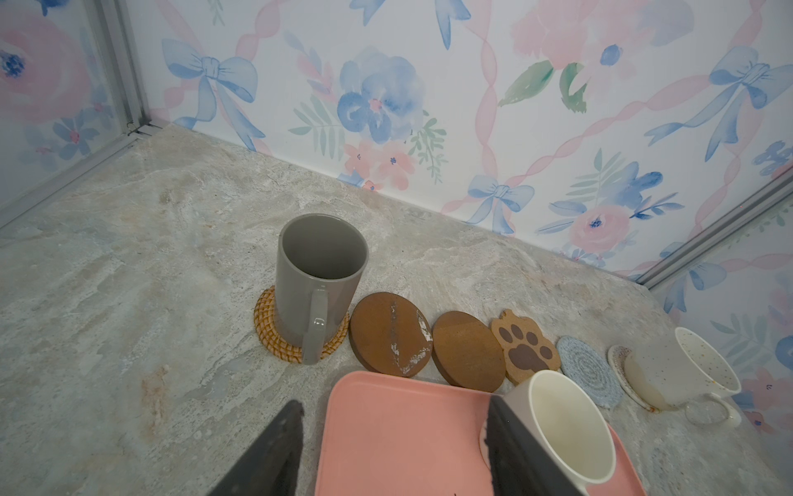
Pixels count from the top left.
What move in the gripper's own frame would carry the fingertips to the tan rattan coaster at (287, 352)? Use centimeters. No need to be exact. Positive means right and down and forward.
-11, 13, 16
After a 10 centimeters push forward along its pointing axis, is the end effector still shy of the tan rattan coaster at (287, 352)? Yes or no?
yes
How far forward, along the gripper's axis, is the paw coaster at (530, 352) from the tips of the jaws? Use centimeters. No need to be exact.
25
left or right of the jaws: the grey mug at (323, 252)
left
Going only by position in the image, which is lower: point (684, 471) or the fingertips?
point (684, 471)
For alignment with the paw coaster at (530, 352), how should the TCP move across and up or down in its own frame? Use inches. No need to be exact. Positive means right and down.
8, 9
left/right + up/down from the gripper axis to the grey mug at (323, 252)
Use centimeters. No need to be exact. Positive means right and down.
-7, 4
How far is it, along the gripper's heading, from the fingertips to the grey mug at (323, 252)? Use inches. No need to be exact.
8
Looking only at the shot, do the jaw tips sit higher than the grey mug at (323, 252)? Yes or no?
no
